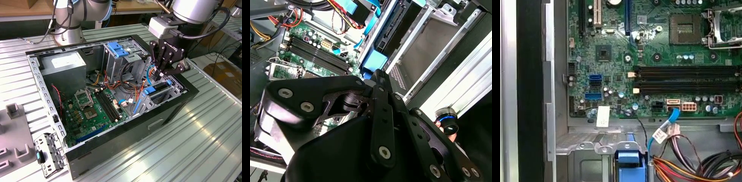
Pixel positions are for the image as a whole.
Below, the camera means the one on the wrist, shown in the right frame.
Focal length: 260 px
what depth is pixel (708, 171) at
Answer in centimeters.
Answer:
Pixel (708, 171) sits about 30.1 cm away.
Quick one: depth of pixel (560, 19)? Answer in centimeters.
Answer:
Looks like 32.9 cm.
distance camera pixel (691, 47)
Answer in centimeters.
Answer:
Roughly 34.8 cm from the viewpoint.
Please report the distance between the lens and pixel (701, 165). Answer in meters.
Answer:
Close to 0.307 m.
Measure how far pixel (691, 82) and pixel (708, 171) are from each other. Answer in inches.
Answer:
I'd say 4.5 in.
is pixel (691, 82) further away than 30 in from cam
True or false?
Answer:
False.
